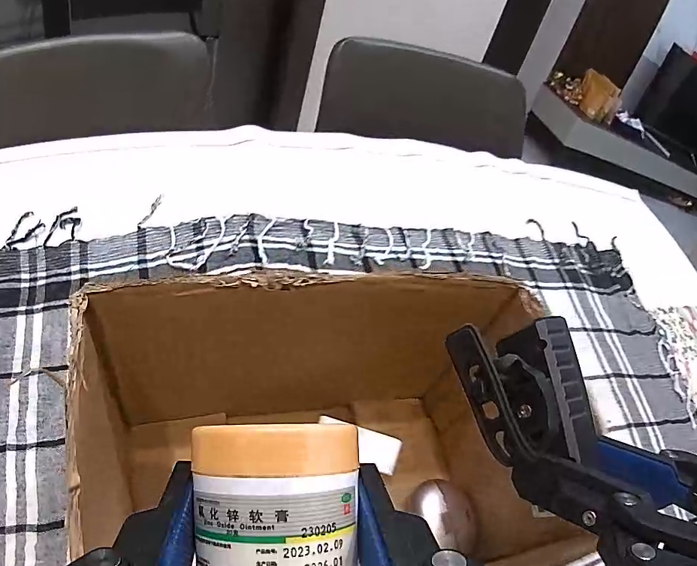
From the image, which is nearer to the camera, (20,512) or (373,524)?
(373,524)

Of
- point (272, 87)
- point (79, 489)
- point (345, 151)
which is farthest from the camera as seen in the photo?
point (272, 87)

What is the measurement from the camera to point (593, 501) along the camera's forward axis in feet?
0.364

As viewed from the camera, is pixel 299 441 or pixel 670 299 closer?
pixel 299 441

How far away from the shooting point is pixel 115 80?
0.463 m

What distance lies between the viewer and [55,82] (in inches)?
17.08

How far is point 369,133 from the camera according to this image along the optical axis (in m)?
0.643

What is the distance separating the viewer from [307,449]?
0.089 m

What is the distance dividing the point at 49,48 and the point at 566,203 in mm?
745

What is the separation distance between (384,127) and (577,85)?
2359 millimetres

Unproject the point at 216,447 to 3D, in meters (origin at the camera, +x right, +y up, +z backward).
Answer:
(-0.027, -0.034, -0.088)

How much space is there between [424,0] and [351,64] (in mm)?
882

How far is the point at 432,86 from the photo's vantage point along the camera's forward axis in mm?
655

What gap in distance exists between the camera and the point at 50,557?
0.661 feet

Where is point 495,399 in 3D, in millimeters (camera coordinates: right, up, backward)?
(48, -36, -140)

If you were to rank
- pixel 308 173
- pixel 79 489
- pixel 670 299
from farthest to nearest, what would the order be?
pixel 670 299, pixel 308 173, pixel 79 489

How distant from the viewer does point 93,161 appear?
44.5cm

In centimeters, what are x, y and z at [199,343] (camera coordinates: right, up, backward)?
(-7.2, -2.9, -21.5)

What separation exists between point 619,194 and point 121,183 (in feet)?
2.808

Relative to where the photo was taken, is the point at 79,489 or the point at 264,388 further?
the point at 264,388

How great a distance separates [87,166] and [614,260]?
0.696 m

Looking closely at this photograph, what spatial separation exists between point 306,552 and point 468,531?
0.228 metres

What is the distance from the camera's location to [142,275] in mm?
361
